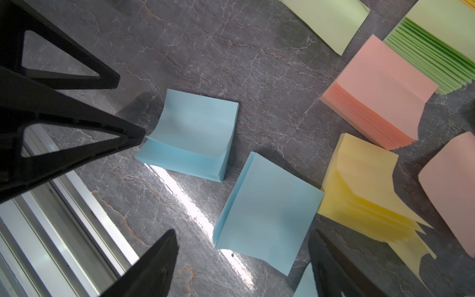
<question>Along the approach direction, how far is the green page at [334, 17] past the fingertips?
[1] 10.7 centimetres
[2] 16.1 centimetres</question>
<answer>2</answer>
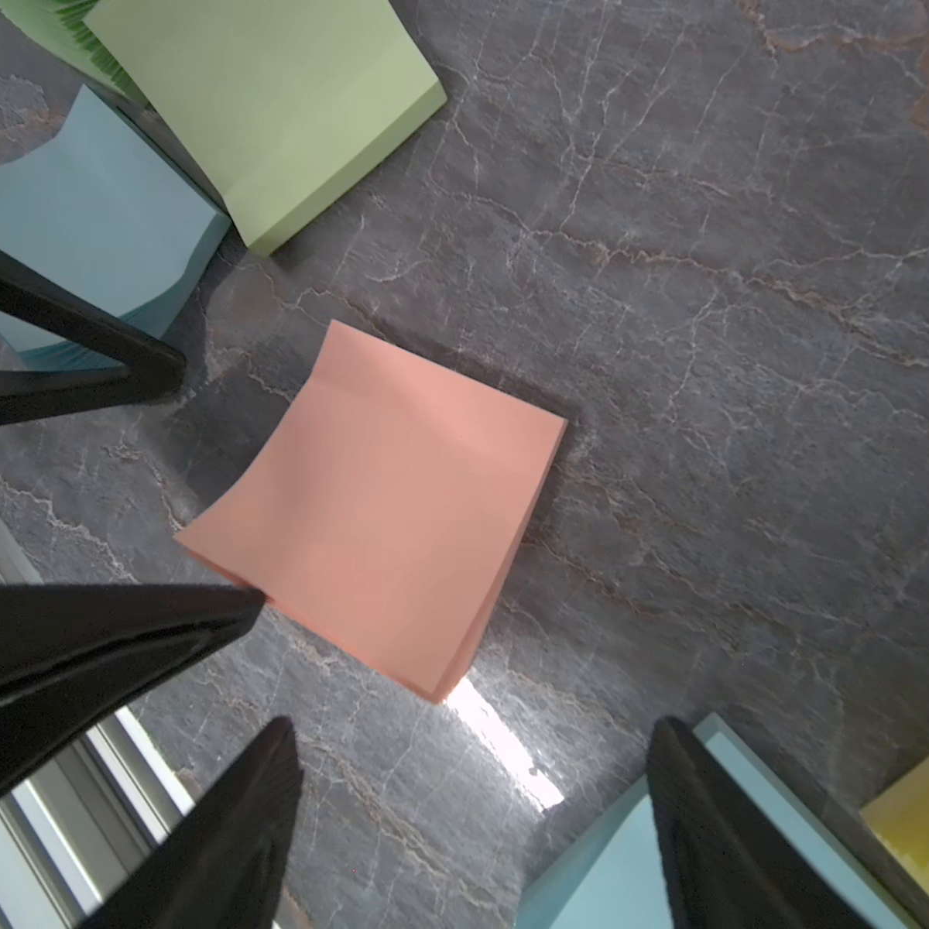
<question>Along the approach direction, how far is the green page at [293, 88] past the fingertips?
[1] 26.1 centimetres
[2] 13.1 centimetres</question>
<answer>2</answer>
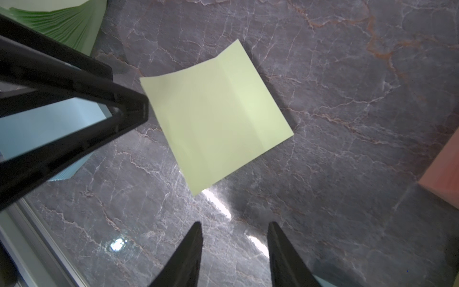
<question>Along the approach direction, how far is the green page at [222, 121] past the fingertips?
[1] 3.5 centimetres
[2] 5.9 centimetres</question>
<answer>2</answer>
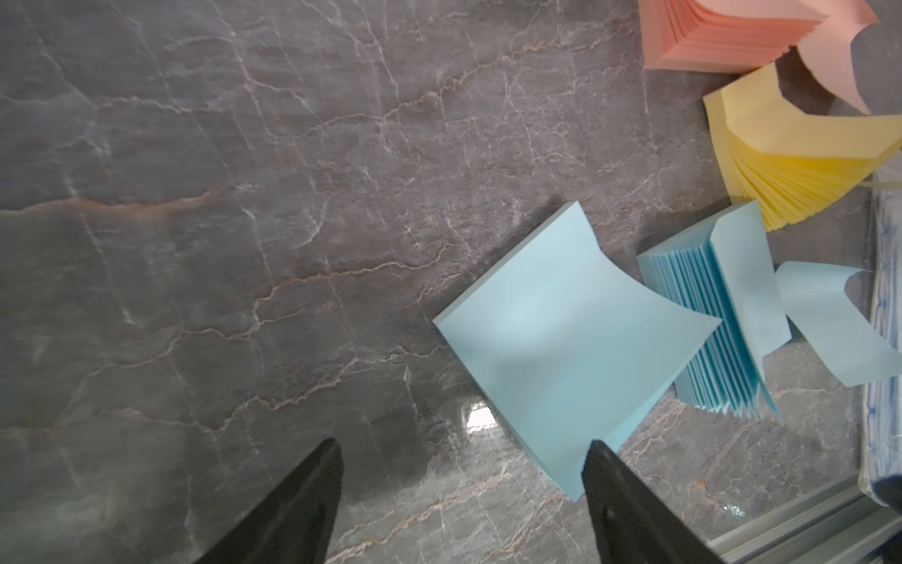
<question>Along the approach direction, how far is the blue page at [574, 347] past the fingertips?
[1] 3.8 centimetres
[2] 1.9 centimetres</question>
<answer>1</answer>
